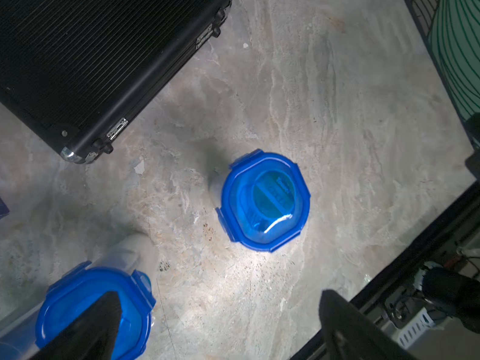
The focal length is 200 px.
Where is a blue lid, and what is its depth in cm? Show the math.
Position in the image: (264, 210)
Edge pixels: (252, 248), (278, 154)
Size in the image = sqrt((278 - 252)^2 + (248 - 154)^2) = 98 px
Physical size ≈ 8.5 cm
Depth = focal length * physical size / size in the image = 200 * 8.5 / 98 = 17.3 cm
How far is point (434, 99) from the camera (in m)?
0.402
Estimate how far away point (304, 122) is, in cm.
34.9
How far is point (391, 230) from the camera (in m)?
0.392
